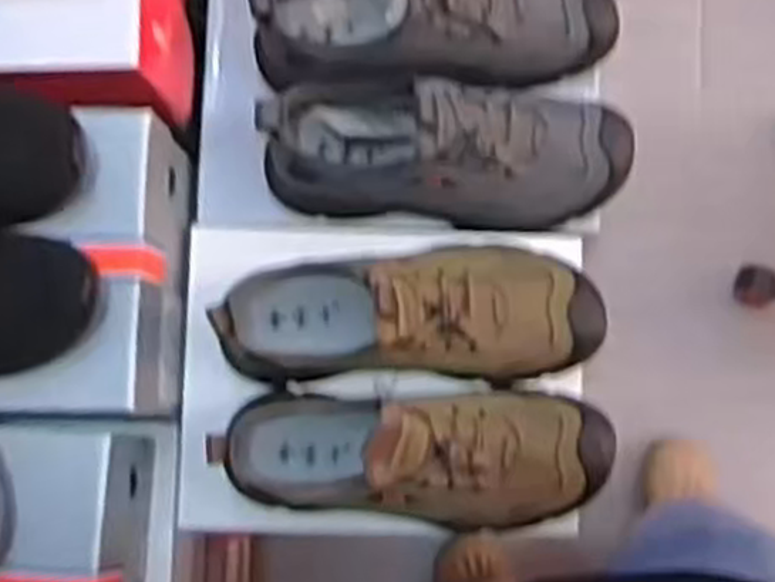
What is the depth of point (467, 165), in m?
0.732
